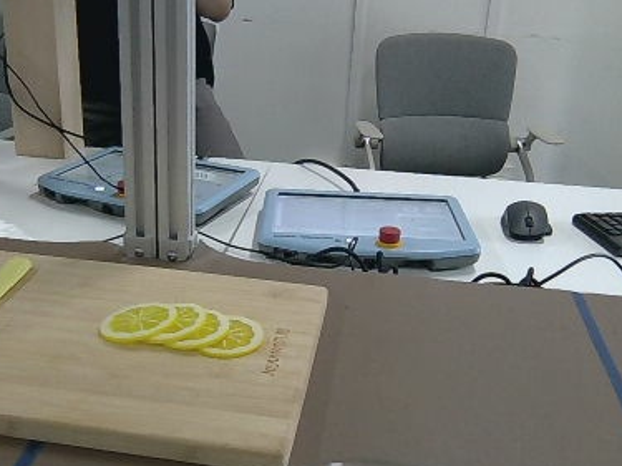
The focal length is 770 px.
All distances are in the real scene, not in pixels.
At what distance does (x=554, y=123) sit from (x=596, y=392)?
2.156 m

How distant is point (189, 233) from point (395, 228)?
36.5 centimetres

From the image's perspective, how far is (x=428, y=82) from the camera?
2.357m

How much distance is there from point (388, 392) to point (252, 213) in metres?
0.645

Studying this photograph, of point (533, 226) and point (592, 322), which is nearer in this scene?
point (592, 322)

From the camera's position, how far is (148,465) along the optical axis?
0.469 meters

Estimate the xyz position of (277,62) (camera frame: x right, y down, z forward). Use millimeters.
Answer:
(-112, -573, 2582)

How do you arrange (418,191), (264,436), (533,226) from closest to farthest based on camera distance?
(264,436), (533,226), (418,191)

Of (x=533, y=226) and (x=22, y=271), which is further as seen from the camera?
(x=533, y=226)

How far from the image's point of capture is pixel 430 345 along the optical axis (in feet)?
2.062

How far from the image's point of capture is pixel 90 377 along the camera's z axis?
1.721ft

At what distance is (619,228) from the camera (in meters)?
1.161

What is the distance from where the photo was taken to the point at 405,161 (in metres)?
2.321

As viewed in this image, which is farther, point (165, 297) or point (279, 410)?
point (165, 297)

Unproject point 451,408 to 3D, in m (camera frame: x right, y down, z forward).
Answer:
(0.100, 0.125, 0.547)

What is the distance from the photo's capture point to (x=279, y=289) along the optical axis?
2.194 feet

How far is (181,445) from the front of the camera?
469 mm

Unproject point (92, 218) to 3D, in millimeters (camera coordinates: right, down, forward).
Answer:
(-320, -22, 1116)

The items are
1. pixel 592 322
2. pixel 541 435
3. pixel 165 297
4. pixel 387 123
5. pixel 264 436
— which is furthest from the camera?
pixel 387 123

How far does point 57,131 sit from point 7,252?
28.30 inches

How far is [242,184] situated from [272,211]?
11.1 cm

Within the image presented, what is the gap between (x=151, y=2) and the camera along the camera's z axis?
0.651m

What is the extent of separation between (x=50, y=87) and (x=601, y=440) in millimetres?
1124
